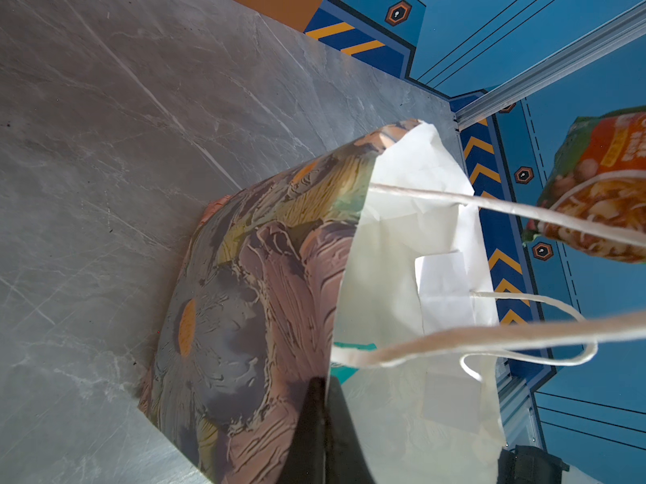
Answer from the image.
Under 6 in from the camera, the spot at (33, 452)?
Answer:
Nope
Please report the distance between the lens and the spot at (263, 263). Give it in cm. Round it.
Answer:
12 cm
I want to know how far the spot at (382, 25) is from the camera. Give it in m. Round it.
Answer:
0.50 m
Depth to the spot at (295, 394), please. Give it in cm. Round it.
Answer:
9 cm
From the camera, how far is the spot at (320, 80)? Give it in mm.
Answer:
489 mm
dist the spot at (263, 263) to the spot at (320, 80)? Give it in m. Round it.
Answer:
0.47 m
